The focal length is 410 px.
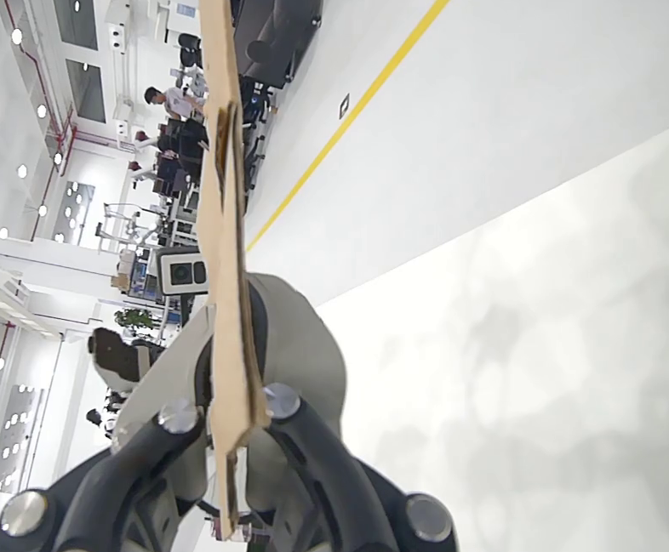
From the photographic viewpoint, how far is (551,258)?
0.36m

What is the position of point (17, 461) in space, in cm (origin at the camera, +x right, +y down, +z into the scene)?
(-540.6, 319.9, 568.9)

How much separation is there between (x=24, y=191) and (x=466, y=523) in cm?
794.1

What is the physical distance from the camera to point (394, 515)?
0.239ft

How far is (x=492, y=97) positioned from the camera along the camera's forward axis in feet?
4.74

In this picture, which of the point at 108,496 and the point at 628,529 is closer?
the point at 108,496

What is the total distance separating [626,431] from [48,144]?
861.7 centimetres

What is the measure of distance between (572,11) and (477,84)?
35.6 cm

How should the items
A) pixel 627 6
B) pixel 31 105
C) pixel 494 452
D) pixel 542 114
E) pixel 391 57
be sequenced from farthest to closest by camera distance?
pixel 31 105
pixel 391 57
pixel 542 114
pixel 627 6
pixel 494 452

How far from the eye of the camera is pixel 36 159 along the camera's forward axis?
6224 mm

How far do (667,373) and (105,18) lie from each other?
785.6 centimetres

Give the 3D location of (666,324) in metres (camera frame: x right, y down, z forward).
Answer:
(0.203, 0.030, 0.278)

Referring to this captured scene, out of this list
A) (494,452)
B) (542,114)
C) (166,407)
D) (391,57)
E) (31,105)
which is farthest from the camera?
(31,105)

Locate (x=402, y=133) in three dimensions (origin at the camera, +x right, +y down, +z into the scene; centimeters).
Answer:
(28.6, -63.9, 190.9)

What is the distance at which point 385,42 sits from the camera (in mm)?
2147

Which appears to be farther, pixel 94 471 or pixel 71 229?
pixel 71 229

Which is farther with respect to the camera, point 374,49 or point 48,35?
point 48,35

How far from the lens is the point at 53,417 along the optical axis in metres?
5.95

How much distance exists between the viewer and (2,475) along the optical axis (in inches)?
217.47

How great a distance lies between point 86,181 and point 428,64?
6.97 m

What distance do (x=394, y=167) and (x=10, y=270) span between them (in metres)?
5.18

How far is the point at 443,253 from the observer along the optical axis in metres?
0.49

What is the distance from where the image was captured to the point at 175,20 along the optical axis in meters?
3.39
